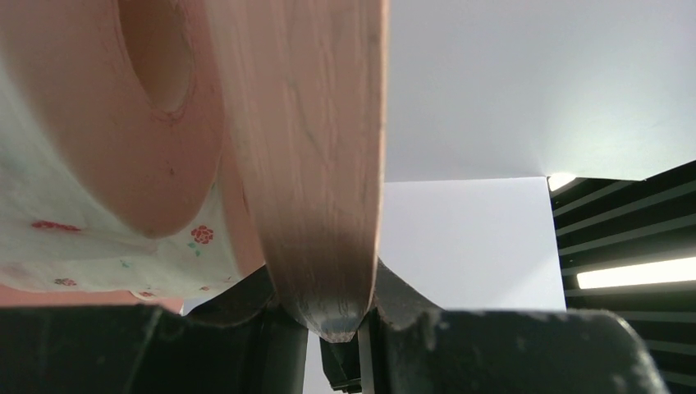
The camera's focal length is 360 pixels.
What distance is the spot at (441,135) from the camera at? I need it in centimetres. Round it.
71 cm.
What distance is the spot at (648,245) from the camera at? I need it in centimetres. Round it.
209 cm.
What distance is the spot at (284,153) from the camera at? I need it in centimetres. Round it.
6 cm.
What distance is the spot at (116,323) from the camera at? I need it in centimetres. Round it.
3 cm.
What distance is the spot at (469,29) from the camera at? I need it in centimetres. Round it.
44 cm.
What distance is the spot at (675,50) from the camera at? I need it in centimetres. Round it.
49 cm.
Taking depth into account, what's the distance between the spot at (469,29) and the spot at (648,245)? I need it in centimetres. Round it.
238 cm.
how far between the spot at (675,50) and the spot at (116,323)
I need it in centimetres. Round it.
70 cm.
